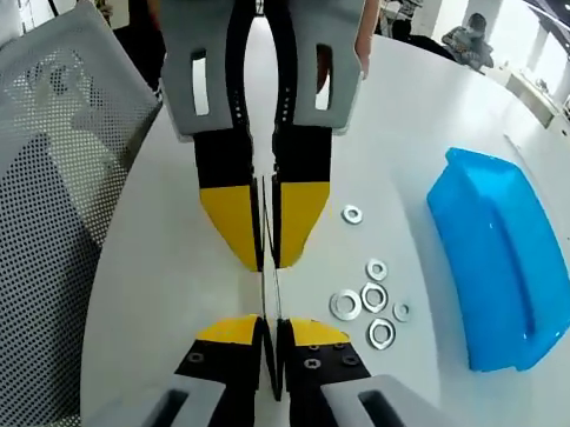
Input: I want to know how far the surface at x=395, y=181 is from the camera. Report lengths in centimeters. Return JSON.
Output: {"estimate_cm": 20.3}
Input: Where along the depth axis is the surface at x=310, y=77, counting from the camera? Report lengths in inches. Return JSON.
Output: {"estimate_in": 3.2}
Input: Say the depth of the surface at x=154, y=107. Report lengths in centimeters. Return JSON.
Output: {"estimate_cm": 23.6}
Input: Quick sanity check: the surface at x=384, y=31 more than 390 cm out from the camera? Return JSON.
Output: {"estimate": false}
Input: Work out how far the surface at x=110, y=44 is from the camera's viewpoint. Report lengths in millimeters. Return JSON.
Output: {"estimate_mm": 159}
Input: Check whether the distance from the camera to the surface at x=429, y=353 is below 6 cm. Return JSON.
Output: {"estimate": false}
